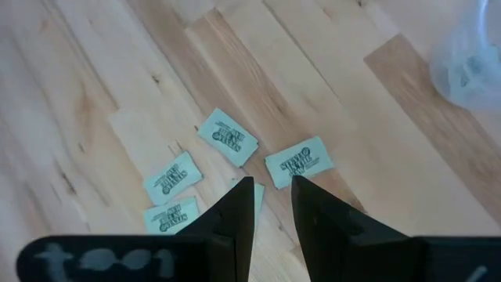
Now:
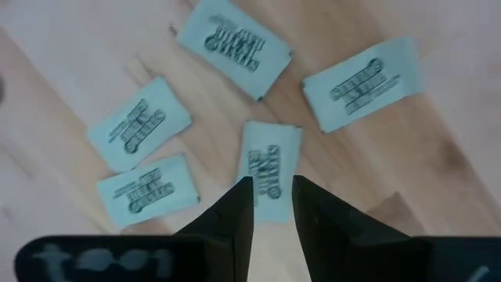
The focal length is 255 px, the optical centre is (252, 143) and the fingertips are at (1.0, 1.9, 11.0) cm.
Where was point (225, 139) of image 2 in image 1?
[219, 189]
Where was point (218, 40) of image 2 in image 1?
[219, 134]
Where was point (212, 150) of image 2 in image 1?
[212, 195]
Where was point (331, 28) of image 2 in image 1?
[281, 130]
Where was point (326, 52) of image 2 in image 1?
[278, 143]
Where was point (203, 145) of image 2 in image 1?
[207, 192]
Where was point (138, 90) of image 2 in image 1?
[174, 159]
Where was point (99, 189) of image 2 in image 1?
[144, 214]
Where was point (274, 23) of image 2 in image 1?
[250, 126]
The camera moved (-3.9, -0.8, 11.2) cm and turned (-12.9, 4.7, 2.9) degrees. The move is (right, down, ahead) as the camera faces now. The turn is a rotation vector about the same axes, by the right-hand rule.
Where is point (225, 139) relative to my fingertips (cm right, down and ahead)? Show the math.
Same point in image 1: (219, 189)
Lens distortion: small
With the camera's turn undone = (219, 189) rotated by (12.9, -4.7, -2.9) degrees = (199, 133)
Shift in x = 199 − 225 = -26 px
Pixels from centre = 199 − 252 = -53 px
Depth = (focal length × move right − pixels from centre × move ahead) / shift = (255 × (-3.9) − (-53) × 11.2) / (-26) = (-994.5 − (-593.6)) / (-26) = -400.9 / (-26) = 15.4 cm
Right of the camera = (x − centre x) × depth / focal length = (225 − 252) × 15.4 / 255 = -1.6 cm
Down from the camera = (y − centre y) × depth / focal length = (139 − 143) × 15.4 / 255 = -0.2 cm
Offset = (right, down, depth) − fingertips = (-1.6, -0.2, 15.4) − (1.0, 1.9, 11.0) = (-2.6, -2.1, 4.4) cm
Would closing now pinch that exact spot? no
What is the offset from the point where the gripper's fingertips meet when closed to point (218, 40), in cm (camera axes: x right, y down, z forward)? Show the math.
Same point in image 1: (219, 134)
Lens distortion: small
With the camera's turn undone = (219, 134) rotated by (12.9, -4.7, -2.9) degrees = (194, 77)
Shift in y = 77 − 40 = 37 px
Pixels from centre = 77 − 143 = -66 px
Depth = (focal length × move down − pixels from centre × move ahead) / shift = (255 × (-0.8) − (-66) × 11.2) / 37 = (-204 − (-739.2)) / 37 = 535.2 / 37 = 14.5 cm
Right of the camera = (x − centre x) × depth / focal length = (218 − 252) × 14.5 / 255 = -1.9 cm
Down from the camera = (y − centre y) × depth / focal length = (40 − 143) × 14.5 / 255 = -5.9 cm
Offset = (right, down, depth) − fingertips = (-1.9, -5.9, 14.5) − (1.0, 1.9, 11.0) = (-2.9, -7.8, 3.5) cm
Would closing now pinch that exact spot? no
